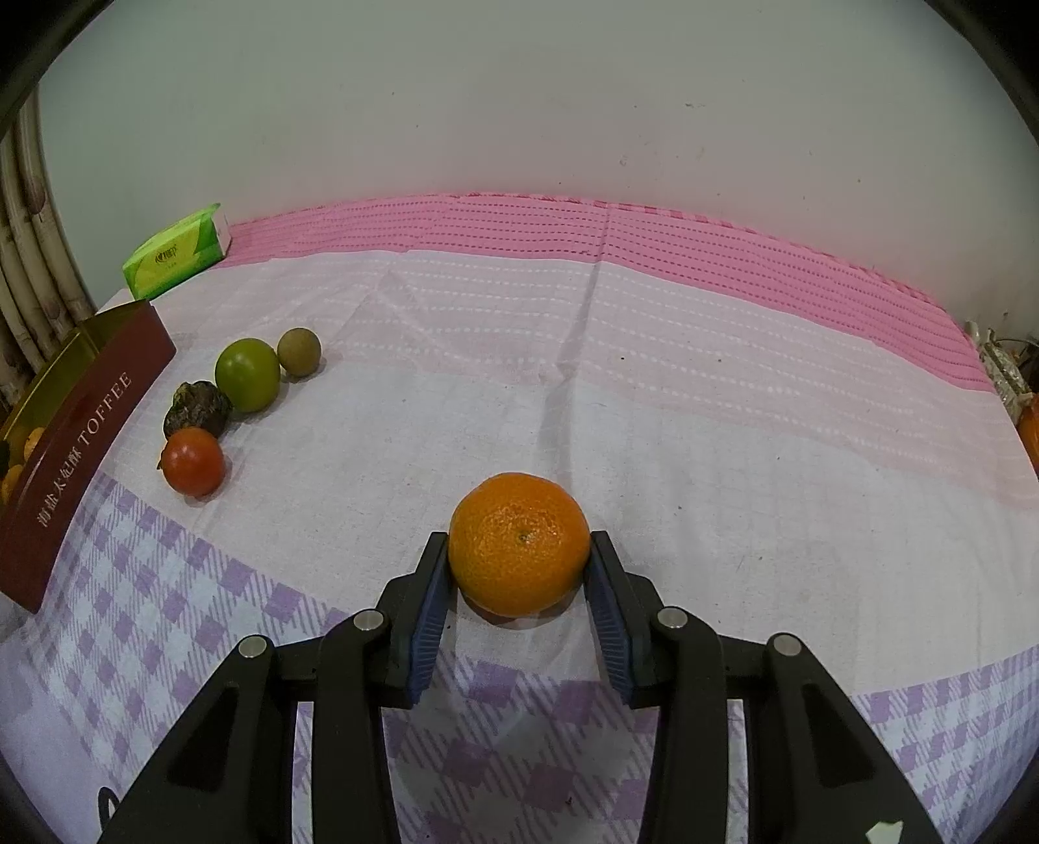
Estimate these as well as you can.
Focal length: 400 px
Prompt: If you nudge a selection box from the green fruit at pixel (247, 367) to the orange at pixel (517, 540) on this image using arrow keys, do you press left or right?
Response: Right.

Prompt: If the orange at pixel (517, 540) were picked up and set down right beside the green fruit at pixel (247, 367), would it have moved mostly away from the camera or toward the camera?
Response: Away from the camera.

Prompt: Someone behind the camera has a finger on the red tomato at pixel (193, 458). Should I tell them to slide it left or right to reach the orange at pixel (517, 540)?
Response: Right.

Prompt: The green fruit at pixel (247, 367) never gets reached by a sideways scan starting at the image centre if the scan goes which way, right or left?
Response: Right.

